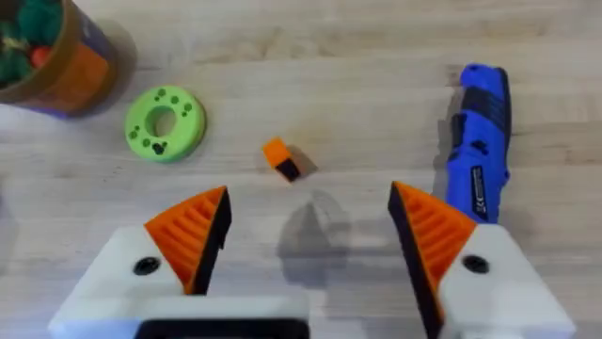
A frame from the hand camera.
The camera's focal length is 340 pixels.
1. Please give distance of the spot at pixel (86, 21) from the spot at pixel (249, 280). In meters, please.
~0.324 m
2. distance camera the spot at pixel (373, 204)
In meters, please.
~0.359 m
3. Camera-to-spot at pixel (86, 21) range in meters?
~0.365 m
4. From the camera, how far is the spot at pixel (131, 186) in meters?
~0.395 m
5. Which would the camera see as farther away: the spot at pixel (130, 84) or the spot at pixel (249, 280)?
the spot at pixel (130, 84)
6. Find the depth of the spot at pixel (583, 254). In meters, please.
~0.326 m
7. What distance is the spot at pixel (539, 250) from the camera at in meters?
~0.331 m
